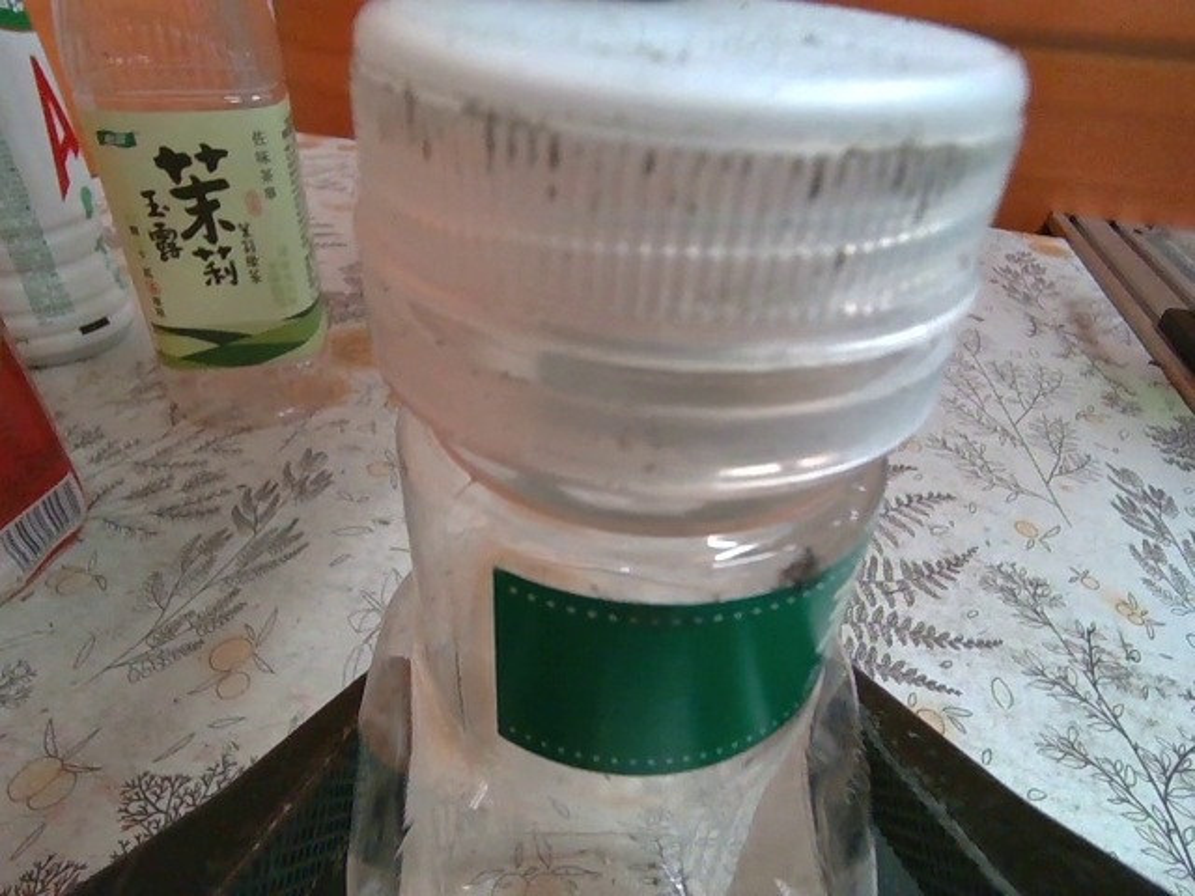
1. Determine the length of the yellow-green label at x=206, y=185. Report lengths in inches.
3.4 inches.
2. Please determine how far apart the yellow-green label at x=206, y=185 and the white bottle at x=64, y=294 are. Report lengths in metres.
0.125 metres.
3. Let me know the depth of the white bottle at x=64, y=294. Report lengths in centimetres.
30.2 centimetres.
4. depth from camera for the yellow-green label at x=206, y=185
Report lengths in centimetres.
22.9 centimetres.
